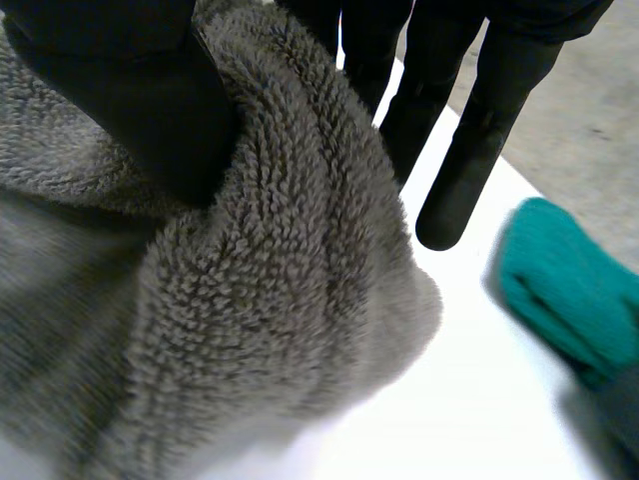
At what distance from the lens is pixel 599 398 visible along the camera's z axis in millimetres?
225

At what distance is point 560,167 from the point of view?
580mm

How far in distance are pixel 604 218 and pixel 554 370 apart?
413 millimetres

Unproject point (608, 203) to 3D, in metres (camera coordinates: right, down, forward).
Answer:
(0.426, -0.048, 0.567)

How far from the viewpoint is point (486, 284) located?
302mm

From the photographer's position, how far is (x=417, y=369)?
8.86 inches

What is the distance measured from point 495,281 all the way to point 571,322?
6.0 centimetres

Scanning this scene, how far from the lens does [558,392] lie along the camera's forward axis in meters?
0.263

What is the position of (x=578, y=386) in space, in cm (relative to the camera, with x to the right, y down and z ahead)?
(18.8, 10.7, 27.9)

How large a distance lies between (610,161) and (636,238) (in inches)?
4.76

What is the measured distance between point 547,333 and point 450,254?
0.087 m

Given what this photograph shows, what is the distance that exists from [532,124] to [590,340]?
0.419 metres

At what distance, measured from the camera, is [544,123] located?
56.9cm

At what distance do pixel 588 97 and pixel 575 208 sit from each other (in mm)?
160

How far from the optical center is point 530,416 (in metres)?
0.239

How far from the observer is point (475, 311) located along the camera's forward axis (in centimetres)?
27.6

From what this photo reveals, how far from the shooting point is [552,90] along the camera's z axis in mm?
550

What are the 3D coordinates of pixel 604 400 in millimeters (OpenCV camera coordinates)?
(165, 94, 223)

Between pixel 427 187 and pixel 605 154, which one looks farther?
pixel 605 154

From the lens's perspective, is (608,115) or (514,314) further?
(608,115)
